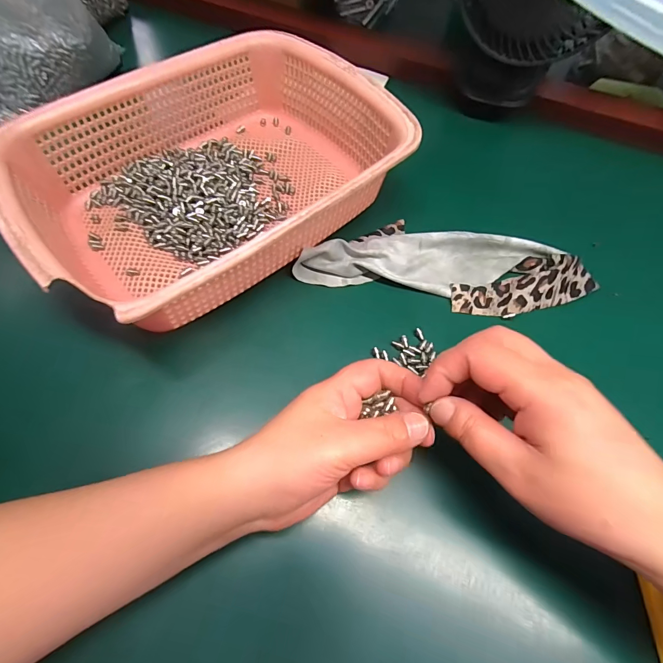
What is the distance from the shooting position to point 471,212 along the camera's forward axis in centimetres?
54.9

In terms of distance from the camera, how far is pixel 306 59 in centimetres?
34.7

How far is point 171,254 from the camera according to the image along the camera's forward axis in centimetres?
31.6

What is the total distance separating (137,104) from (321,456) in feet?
1.112

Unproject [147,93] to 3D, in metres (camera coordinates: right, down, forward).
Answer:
(-0.162, -0.211, 0.331)

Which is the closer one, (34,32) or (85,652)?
(85,652)

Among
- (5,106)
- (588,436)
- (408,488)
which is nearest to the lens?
(588,436)

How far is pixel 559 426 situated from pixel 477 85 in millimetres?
420

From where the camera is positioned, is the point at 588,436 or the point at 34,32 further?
the point at 34,32

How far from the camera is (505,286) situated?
33.6 cm

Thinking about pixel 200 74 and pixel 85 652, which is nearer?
pixel 85 652

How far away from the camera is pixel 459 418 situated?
0.678 ft

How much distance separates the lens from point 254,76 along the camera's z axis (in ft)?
1.248

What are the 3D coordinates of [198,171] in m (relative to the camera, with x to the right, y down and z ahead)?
(-0.123, -0.147, 0.346)

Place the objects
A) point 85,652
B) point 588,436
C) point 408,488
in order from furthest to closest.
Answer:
point 408,488
point 85,652
point 588,436

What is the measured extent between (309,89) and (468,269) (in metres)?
0.229

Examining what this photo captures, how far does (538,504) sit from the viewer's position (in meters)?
0.177

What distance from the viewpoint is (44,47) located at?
33.6 centimetres

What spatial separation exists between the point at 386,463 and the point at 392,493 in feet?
0.191

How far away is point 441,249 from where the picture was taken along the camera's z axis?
0.345m

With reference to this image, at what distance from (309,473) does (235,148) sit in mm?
326

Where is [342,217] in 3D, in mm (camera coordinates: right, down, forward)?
(9, -96, 320)

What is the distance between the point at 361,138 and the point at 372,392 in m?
0.246
